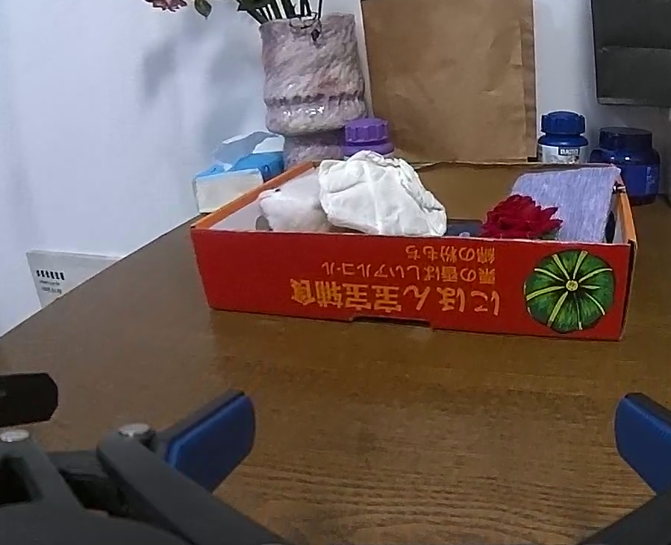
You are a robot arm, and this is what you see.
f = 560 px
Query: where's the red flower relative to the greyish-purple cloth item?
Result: next to it, on its left
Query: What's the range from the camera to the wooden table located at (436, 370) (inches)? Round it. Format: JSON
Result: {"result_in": 13}
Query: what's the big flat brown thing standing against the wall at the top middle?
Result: It looks like a brown paper bag.
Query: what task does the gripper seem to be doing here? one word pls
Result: Sorting
